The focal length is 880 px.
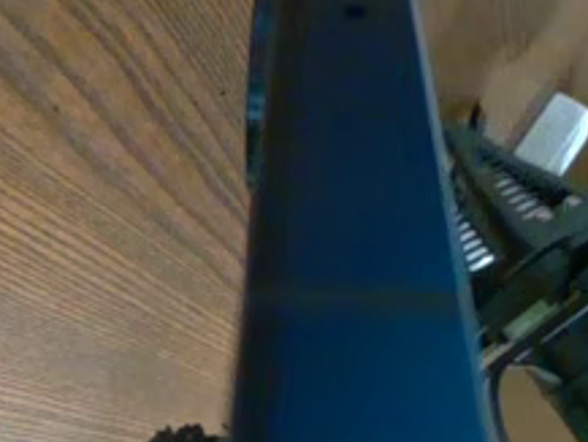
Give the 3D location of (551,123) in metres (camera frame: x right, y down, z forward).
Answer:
(0.170, -0.065, 0.576)

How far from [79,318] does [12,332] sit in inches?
1.05

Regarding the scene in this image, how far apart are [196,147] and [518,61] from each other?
0.271 metres

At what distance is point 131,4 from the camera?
0.207 meters

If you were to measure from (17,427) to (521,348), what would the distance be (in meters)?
0.207

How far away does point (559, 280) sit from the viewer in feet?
1.165

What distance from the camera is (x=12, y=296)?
9.19 inches

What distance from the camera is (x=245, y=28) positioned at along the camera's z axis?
252mm

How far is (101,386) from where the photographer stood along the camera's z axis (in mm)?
301

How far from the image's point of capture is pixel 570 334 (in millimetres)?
365

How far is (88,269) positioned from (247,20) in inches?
3.35

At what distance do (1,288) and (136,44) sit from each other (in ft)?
0.236

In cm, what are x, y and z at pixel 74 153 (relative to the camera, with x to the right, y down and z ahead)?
(-5.5, -1.7, 22.1)

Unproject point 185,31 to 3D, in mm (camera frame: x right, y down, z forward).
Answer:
(-28, -50, 230)

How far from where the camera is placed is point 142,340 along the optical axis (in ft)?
1.003

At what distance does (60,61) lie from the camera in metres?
0.199

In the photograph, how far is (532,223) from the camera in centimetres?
37.9
